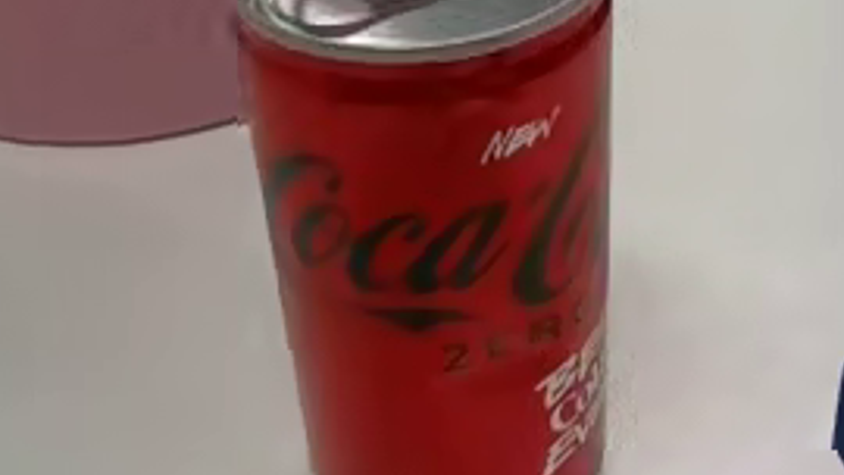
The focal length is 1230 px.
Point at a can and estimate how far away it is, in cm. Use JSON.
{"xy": [426, 107], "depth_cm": 15.0}
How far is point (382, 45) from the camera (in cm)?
14.8
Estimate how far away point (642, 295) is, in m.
0.251
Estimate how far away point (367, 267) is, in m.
0.165
